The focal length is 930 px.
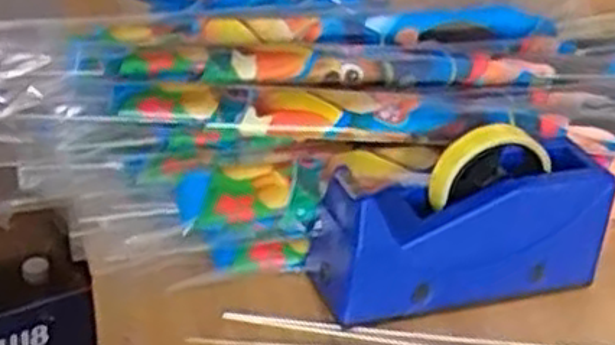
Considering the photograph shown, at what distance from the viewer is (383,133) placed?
0.711 meters

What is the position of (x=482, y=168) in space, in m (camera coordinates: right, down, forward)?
(0.121, -0.003, 0.650)

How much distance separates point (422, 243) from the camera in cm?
61.7

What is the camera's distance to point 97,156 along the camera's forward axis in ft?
2.241

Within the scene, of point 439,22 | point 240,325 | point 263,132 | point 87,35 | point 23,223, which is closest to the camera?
point 240,325

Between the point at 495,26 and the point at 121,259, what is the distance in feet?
1.760

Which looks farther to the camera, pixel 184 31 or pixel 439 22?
pixel 439 22

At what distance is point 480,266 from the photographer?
64.4 centimetres

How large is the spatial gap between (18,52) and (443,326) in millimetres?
419

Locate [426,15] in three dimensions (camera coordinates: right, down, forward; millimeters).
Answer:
(125, -165, 983)

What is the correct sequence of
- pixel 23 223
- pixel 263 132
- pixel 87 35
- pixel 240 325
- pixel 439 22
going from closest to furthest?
pixel 240 325
pixel 263 132
pixel 87 35
pixel 439 22
pixel 23 223

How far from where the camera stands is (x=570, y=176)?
0.642 metres

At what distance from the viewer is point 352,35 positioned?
91.9 cm

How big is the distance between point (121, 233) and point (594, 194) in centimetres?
33.3

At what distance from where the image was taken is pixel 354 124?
0.708 meters

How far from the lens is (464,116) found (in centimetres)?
72.9

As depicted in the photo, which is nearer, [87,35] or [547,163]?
[547,163]

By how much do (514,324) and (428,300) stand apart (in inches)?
2.89

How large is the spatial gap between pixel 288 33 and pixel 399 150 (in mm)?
222

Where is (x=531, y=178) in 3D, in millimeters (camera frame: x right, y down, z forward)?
(153, 4, 640)

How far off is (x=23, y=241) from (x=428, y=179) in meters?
0.668

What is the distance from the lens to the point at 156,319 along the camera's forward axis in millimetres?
621

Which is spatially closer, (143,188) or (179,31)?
(143,188)
